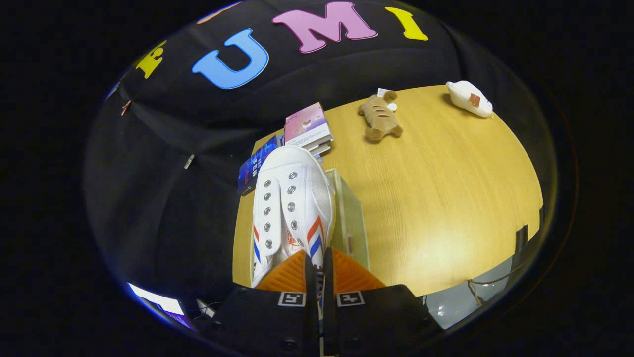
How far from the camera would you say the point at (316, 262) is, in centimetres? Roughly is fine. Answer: The point at (316, 262) sits about 12 centimetres away.
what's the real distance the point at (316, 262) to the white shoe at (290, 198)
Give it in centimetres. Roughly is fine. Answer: 7 centimetres
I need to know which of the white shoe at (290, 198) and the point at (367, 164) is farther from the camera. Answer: the point at (367, 164)
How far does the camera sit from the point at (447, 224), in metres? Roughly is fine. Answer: Maybe 0.28 metres.
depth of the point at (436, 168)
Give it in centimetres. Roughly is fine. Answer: The depth is 36 centimetres.
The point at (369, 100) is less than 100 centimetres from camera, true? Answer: Yes
